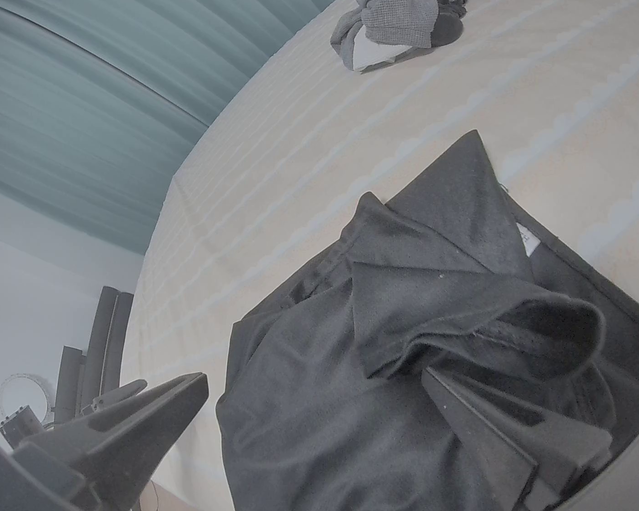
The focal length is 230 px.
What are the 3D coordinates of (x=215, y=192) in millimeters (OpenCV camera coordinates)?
(-243, -148, 512)

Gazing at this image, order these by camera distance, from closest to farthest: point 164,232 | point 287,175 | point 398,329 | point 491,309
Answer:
point 491,309 < point 398,329 < point 287,175 < point 164,232

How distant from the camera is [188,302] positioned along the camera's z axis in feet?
1.280

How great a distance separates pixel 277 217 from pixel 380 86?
21.8cm

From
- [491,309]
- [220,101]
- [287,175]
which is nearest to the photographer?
[491,309]

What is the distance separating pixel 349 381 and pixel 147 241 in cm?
254.4

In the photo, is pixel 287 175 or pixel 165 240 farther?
pixel 165 240

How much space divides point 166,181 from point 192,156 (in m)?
0.749

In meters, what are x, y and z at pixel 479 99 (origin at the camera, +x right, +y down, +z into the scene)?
(0.146, -0.140, 0.166)

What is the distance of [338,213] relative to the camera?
228mm

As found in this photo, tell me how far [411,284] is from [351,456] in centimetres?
11.6

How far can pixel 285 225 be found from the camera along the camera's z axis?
0.278m

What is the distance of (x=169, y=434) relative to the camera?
5.6 cm

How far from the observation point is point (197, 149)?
105.2 centimetres

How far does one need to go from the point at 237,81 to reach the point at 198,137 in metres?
0.466

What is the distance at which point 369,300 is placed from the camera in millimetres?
157

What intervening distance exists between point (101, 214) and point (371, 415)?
247.2cm

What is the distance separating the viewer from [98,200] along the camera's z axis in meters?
1.465

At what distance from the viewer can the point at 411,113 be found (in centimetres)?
21.3

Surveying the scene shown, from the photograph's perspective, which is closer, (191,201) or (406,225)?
(406,225)

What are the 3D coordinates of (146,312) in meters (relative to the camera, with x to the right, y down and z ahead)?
(-0.517, 0.170, 0.591)

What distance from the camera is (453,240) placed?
0.461 ft

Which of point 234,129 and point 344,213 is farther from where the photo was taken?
point 234,129
